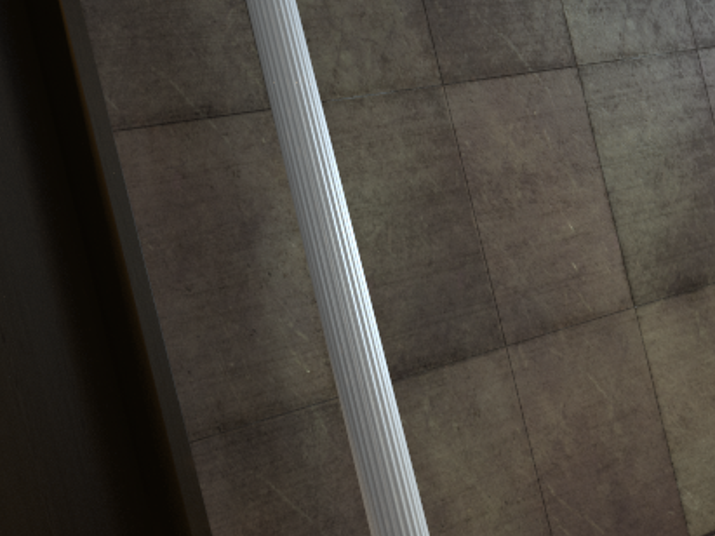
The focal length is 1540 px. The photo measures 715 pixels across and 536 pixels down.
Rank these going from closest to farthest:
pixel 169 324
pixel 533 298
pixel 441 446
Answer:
pixel 169 324 → pixel 441 446 → pixel 533 298

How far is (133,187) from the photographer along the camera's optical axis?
4.96 meters

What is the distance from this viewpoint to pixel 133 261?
492 cm

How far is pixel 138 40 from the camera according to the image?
505 centimetres

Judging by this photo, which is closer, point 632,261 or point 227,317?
point 227,317

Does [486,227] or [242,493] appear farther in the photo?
[486,227]

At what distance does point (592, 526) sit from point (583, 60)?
1.87m

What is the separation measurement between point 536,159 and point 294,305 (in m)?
1.29

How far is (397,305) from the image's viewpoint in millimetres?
5485

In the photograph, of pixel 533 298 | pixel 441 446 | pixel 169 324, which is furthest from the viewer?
pixel 533 298

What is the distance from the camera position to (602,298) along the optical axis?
607cm

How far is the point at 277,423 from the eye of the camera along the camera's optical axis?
16.9 feet

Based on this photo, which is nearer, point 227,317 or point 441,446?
point 227,317

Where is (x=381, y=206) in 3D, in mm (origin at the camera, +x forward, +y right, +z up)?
(5507, 89, 219)

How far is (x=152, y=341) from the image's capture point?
4915 millimetres

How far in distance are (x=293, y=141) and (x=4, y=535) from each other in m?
1.49

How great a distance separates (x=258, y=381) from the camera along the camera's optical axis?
512 centimetres

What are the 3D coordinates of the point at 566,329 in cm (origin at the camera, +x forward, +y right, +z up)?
(594, 81, -24)

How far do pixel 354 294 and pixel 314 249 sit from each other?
19 cm

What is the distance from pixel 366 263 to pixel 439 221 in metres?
0.38

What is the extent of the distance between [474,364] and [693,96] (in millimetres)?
1756

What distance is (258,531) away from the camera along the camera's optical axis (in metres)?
5.04

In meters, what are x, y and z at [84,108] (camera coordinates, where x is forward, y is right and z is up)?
(4.92, -0.84, 0.49)
